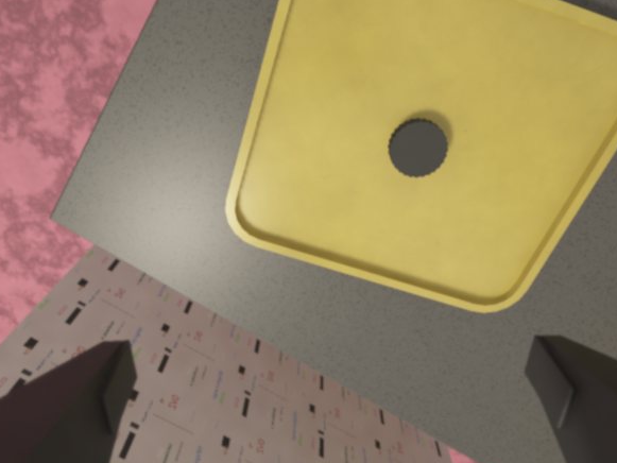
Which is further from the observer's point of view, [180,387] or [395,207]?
[180,387]

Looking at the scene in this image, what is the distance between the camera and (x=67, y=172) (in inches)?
50.20

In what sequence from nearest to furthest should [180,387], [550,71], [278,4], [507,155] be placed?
[278,4]
[550,71]
[507,155]
[180,387]

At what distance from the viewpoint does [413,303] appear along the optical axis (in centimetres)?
44.1

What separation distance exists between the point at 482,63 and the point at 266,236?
0.707ft

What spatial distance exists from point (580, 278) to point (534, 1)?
23.8 cm

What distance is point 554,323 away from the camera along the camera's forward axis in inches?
17.56

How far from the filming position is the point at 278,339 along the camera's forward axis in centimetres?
46.4

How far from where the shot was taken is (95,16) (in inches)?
43.45

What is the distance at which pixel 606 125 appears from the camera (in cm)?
36.3

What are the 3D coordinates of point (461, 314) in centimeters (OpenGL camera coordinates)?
(14.2, -7.8, -44.5)

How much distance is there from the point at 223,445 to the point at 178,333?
0.204m

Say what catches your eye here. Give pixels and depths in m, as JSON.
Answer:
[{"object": "tray", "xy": [460, 70], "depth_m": 0.348}, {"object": "cap", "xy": [417, 148], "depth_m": 0.361}]

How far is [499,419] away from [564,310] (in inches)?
5.65

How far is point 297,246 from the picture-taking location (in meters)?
0.414

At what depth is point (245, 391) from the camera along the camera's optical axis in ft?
2.600

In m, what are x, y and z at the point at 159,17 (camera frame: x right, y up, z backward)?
(-0.107, 0.154, -0.340)

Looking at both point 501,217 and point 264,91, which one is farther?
point 501,217
